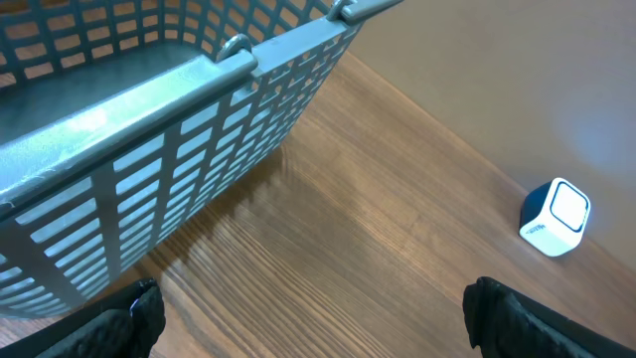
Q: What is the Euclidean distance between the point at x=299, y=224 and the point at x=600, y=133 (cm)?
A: around 58.6 centimeters
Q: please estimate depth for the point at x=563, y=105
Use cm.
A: around 59.2 centimeters
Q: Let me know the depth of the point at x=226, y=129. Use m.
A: around 0.214 meters
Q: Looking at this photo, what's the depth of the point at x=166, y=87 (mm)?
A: around 119 millimeters
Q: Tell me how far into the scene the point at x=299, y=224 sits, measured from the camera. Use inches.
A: around 17.0 inches
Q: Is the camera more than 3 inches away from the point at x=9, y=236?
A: yes
